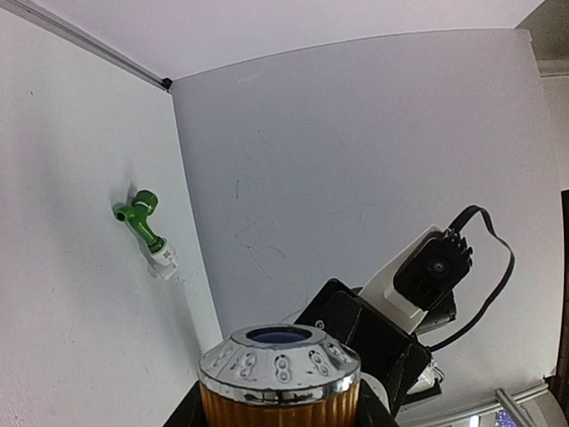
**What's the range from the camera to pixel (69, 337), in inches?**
12.5in.

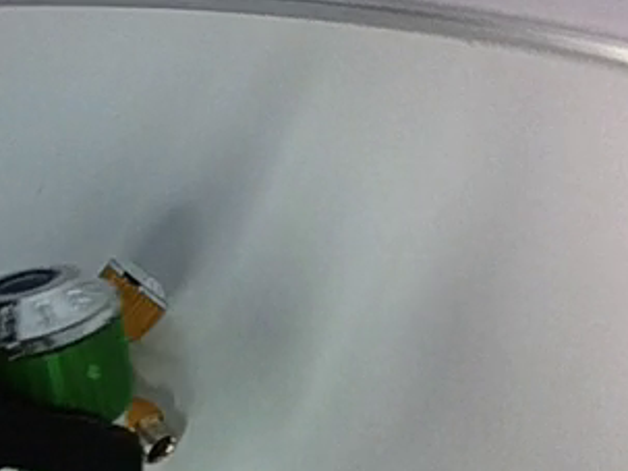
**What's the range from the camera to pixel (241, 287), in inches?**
14.8in.

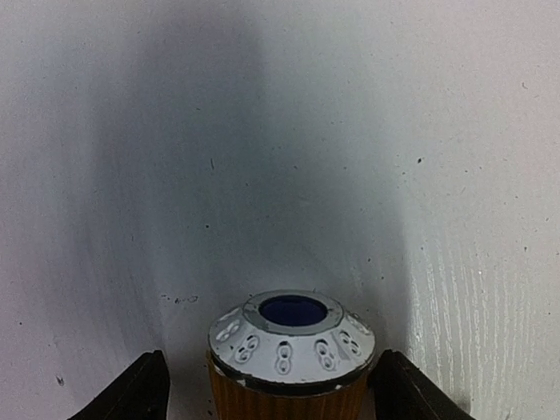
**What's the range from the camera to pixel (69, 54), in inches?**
3.8in.

